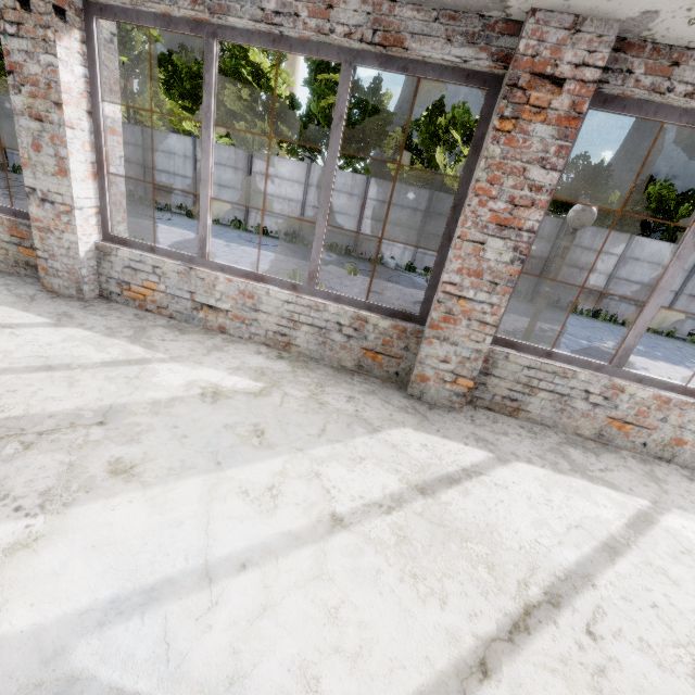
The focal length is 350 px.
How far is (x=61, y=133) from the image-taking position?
342 cm

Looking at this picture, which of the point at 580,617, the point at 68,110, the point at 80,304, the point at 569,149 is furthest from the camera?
the point at 80,304

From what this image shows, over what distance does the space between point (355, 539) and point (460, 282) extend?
7.41 ft

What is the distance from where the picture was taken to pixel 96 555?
5.56 feet

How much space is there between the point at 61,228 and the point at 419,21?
407 cm

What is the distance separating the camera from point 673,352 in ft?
43.2

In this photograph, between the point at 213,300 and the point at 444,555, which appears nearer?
the point at 444,555

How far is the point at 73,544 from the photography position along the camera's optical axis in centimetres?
172

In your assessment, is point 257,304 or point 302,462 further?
point 257,304

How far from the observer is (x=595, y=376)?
3395 mm

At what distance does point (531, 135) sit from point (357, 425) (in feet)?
8.79

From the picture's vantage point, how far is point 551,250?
52.7 feet

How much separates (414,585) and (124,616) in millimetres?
1384

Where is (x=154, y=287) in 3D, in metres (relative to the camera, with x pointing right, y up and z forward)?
(-2.26, 0.71, 4.08)

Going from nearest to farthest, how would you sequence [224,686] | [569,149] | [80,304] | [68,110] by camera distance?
[224,686]
[569,149]
[68,110]
[80,304]

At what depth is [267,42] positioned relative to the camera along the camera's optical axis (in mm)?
3051

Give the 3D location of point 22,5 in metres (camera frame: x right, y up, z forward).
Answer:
(-2.87, 3.02, 3.07)

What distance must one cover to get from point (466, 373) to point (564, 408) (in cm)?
112

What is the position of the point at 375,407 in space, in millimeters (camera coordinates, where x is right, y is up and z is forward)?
(268, -584, 3369)

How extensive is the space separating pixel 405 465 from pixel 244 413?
1.37 m

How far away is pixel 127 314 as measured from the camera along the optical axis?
408cm

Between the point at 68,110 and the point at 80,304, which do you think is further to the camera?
the point at 80,304

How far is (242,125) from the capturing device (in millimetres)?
21109
